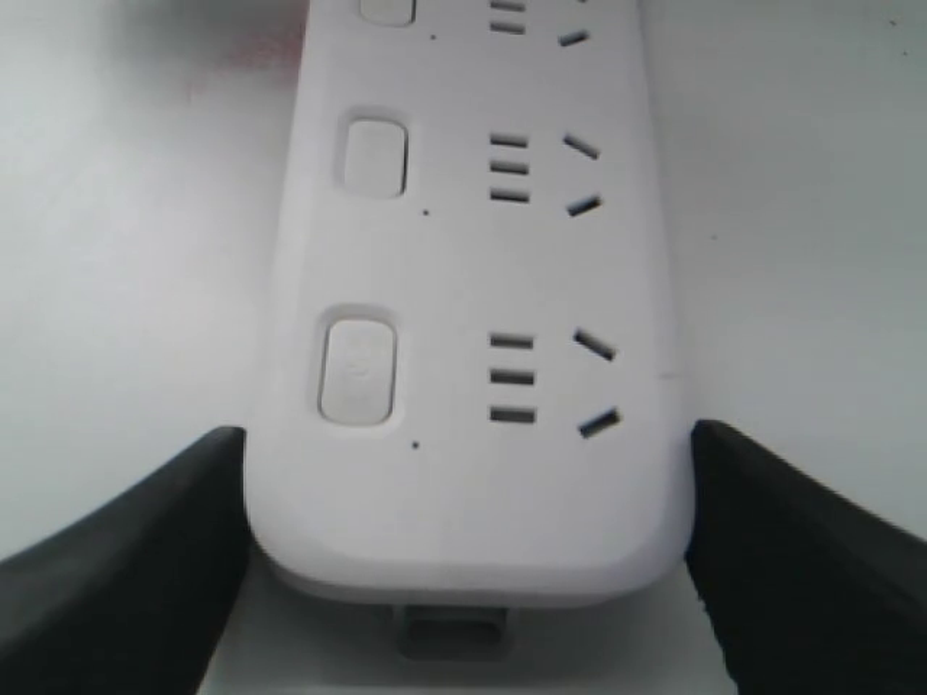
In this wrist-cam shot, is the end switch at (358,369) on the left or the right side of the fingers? Left
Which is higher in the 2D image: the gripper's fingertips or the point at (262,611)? The gripper's fingertips
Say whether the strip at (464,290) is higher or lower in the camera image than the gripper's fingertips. Higher
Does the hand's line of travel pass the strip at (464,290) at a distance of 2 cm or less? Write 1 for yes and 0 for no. 0
